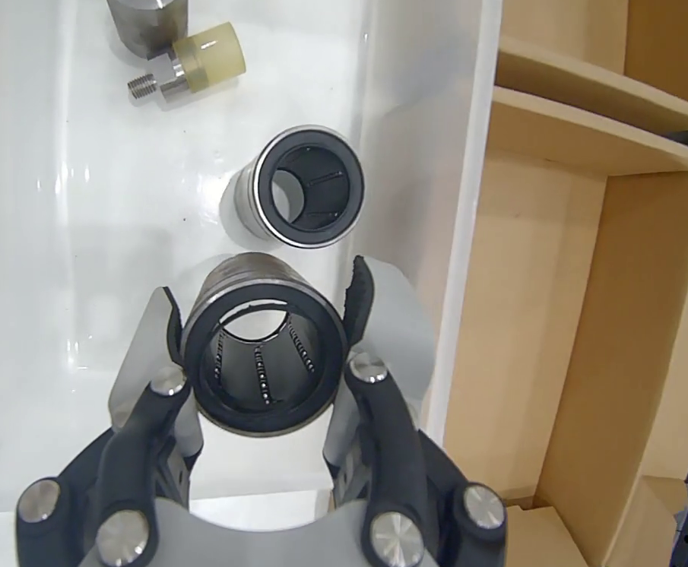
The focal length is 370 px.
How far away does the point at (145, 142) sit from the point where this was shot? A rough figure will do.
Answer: ~0.19 m
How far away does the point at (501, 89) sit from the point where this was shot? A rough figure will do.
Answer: ~0.19 m
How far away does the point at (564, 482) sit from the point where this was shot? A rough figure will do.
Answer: ~0.33 m
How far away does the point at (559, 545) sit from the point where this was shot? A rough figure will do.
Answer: ~0.32 m
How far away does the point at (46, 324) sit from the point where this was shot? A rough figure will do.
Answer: ~0.17 m
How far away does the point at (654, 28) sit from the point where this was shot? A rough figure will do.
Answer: ~0.29 m
